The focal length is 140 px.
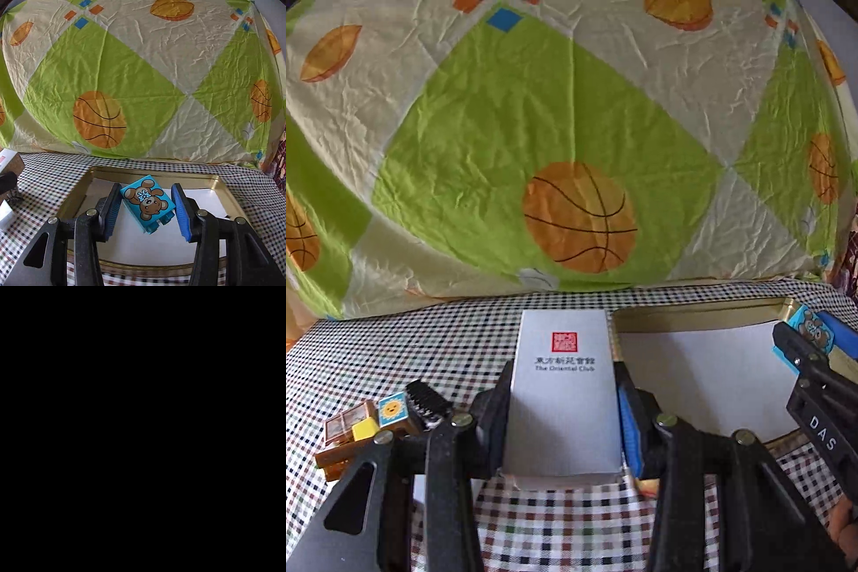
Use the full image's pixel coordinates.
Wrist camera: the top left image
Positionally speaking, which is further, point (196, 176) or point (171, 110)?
point (171, 110)

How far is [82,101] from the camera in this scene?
0.330m

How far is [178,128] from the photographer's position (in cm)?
36.3

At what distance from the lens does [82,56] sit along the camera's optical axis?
11.33 inches

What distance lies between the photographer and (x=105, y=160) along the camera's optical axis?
1.336 feet

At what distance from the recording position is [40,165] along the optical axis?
0.334 m

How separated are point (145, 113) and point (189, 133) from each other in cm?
13.4

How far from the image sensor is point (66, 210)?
165 millimetres

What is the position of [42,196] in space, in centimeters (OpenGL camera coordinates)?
(-22.4, -11.3, -21.9)

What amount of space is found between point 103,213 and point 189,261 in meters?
0.155

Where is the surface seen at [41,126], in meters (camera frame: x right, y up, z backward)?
(-0.349, 0.063, -0.364)

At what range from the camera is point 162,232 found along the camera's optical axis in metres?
0.176

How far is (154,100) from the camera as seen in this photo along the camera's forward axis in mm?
338

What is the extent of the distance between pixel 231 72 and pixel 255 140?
25.8 centimetres

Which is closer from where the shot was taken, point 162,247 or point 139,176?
point 162,247

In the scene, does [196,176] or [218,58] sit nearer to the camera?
[196,176]

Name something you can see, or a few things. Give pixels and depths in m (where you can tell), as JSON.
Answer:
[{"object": "teddy bear", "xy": [147, 203], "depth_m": 0.098}, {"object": "tray", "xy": [217, 183], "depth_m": 0.263}, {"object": "silver box", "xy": [1, 162]}]

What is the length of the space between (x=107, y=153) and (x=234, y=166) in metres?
0.427
